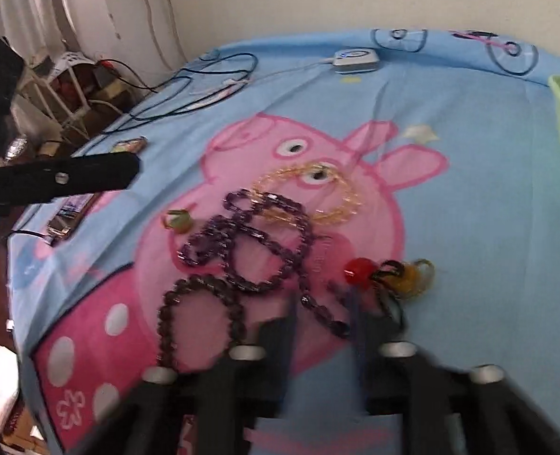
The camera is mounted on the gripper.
[INFO] point 503,320 observed depth: 9.4 cm.
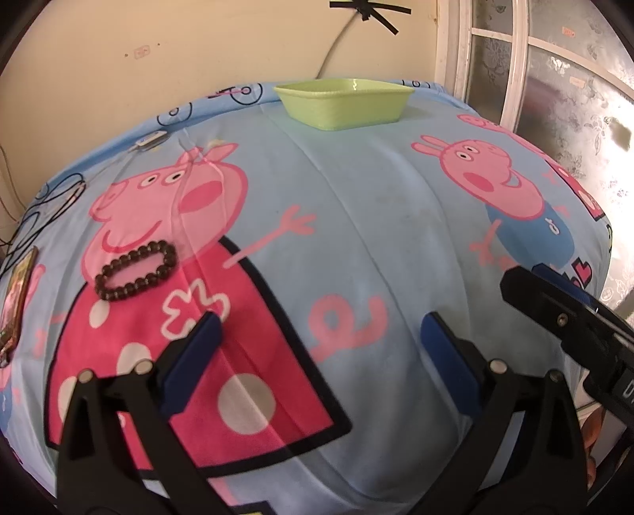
[INFO] point 444,425 observed depth: 7.5 cm.
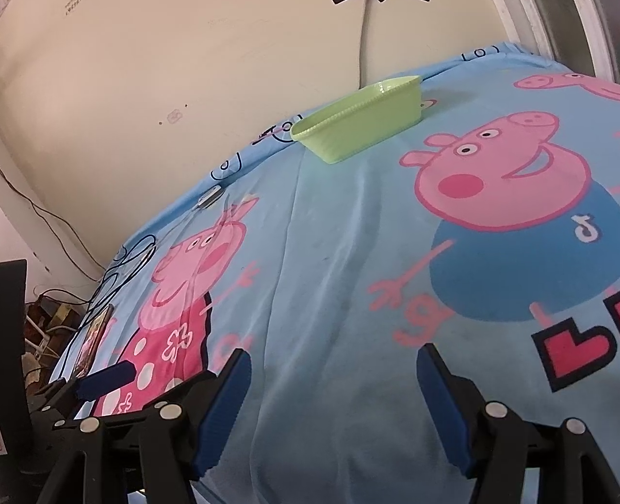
[INFO] point 136,273 observed depth: 52.0 cm.
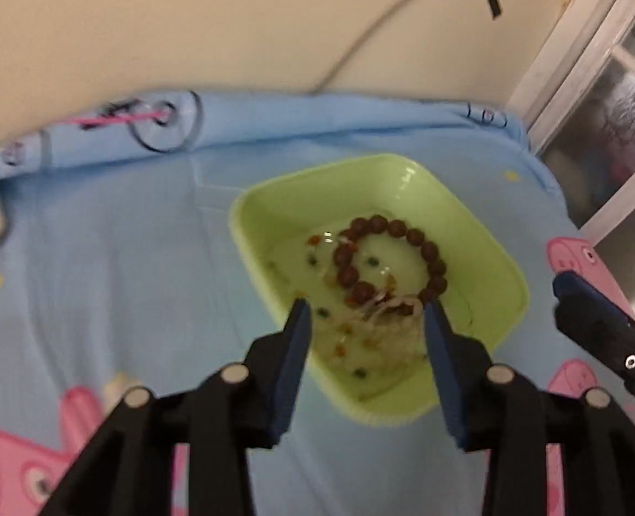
[INFO] point 597,164 observed depth: 40.9 cm.
